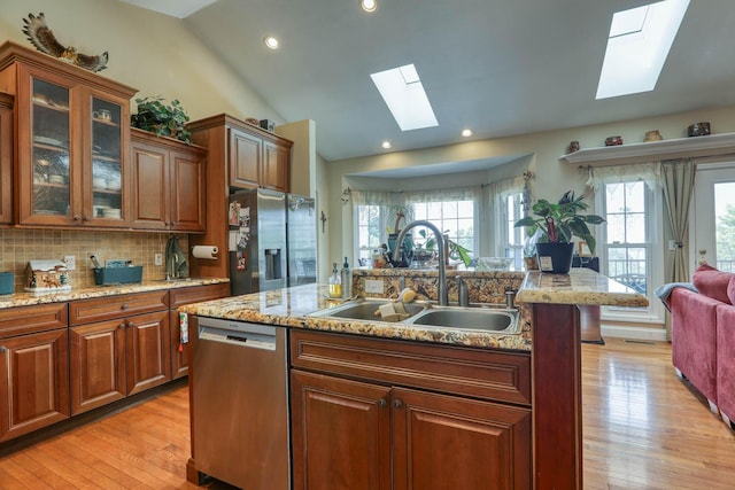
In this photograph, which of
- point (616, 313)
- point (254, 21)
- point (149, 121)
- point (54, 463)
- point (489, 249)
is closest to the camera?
point (54, 463)

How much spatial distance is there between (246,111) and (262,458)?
159 inches

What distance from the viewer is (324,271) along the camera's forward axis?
5.86m

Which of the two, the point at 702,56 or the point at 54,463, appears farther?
the point at 702,56

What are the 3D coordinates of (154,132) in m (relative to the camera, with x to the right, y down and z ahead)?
(-1.81, -0.96, 3.01)

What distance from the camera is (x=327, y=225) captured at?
19.6ft

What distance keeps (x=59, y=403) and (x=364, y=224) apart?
4602 mm

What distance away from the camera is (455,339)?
3.71 ft

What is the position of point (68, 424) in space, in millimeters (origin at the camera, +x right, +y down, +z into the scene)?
(-1985, 1189, 2348)

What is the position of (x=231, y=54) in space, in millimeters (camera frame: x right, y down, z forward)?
(-1557, -2181, 4047)

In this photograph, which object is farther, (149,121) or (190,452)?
(149,121)

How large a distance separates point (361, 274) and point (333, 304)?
0.96 feet

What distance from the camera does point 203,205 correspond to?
3.46 meters

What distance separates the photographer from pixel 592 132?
14.4 ft

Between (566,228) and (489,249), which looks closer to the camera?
(566,228)

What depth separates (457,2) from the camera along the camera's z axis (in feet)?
10.5

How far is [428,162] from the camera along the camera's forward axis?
5.36 m

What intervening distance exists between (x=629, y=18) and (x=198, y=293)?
5063mm

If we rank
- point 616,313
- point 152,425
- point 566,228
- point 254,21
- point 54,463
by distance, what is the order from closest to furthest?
point 566,228 → point 54,463 → point 152,425 → point 254,21 → point 616,313

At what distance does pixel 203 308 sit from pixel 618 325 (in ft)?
15.6

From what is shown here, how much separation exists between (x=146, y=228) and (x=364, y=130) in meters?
3.19

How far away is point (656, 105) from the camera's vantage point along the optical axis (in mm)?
3994

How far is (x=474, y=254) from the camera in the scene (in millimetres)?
5887
